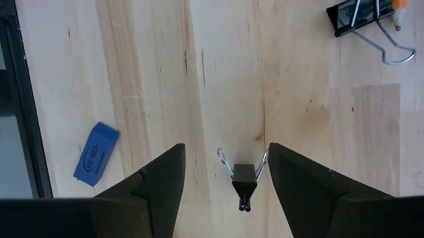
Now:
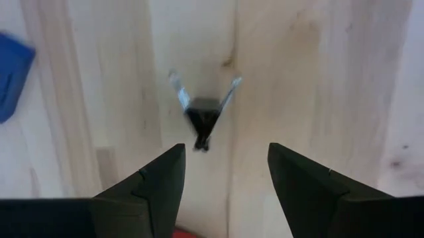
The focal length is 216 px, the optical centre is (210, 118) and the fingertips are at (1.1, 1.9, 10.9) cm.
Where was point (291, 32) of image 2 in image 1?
[307, 113]
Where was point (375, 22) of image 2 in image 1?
[375, 103]
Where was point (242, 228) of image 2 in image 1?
out of view
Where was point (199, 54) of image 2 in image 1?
[236, 132]
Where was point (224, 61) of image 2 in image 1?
[256, 136]
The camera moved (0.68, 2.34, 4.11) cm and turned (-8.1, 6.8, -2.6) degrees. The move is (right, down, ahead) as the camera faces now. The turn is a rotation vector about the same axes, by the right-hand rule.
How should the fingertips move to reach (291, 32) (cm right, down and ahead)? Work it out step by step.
Match in image 1: (307, 113)
Lens distortion: small
Corrected for the turn = (307, 113) rotated by (8.1, -6.8, 2.6) degrees = (279, 87)
Shift in y = 87 - 32 = 55 px
Pixels from centre = 87 - 118 = -31 px
Depth = (focal length × move down - pixels from centre × move ahead) / shift = (216 × 2.34 - (-31) × 4.11) / 55 = (505.44 - (-127.41)) / 55 = 632.85 / 55 = 11.5 cm
Right of the camera = (x - centre x) × depth / focal length = (291 - 210) × 11.5 / 216 = 4.3 cm
Down from the camera = (y - centre y) × depth / focal length = (32 - 118) × 11.5 / 216 = -4.6 cm
From the fingertips = (right, down, depth) - fingertips = (4.3, -4.6, 11.5) - (1.1, 1.9, 10.9) = (3.2, -6.5, 0.6) cm
Would closing now pinch that exact spot? no
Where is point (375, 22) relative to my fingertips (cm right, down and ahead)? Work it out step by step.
Match in image 1: (375, 103)
Lens distortion: small
Corrected for the turn = (375, 103) rotated by (8.1, -6.8, 2.6) degrees = (341, 81)
Shift in y = 81 - 22 = 59 px
Pixels from centre = 81 - 118 = -37 px
Depth = (focal length × move down - pixels from centre × move ahead) / shift = (216 × 2.34 - (-37) × 4.11) / 59 = (505.44 - (-152.07)) / 59 = 657.51 / 59 = 11.1 cm
Right of the camera = (x - centre x) × depth / focal length = (375 - 210) × 11.1 / 216 = 8.5 cm
Down from the camera = (y - centre y) × depth / focal length = (22 - 118) × 11.1 / 216 = -4.9 cm
From the fingertips = (right, down, depth) - fingertips = (8.5, -4.9, 11.1) - (1.1, 1.9, 10.9) = (7.4, -6.8, 0.2) cm
Would closing now pinch that exact spot? no
